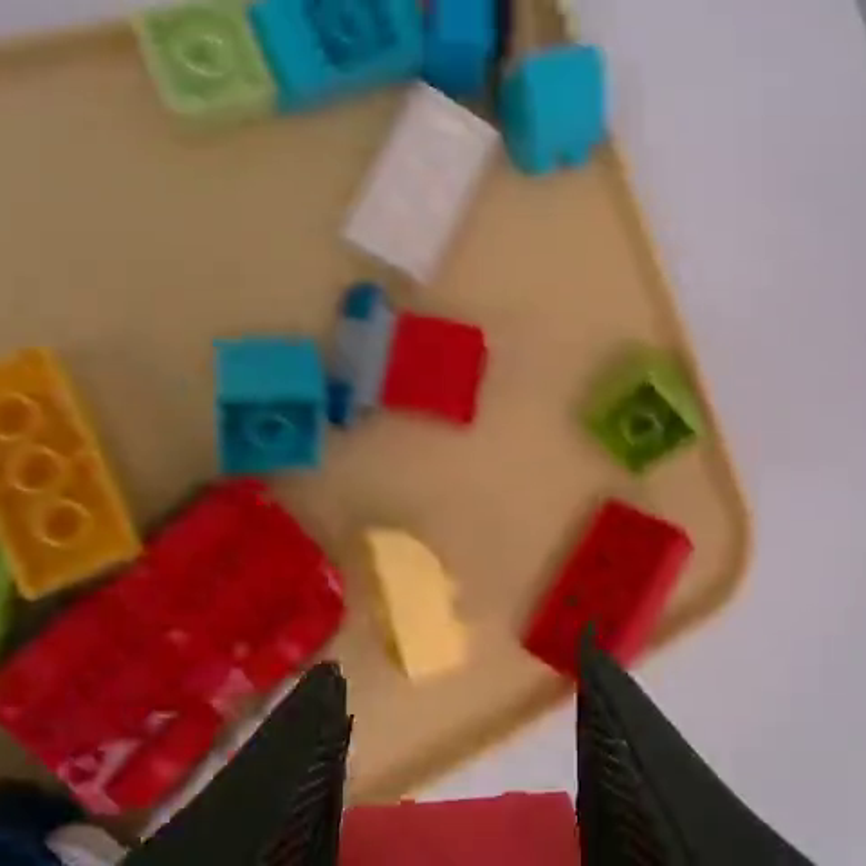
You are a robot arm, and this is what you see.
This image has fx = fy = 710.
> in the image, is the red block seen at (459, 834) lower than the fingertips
yes
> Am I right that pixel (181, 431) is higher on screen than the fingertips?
yes
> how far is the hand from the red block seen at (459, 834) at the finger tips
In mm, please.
17
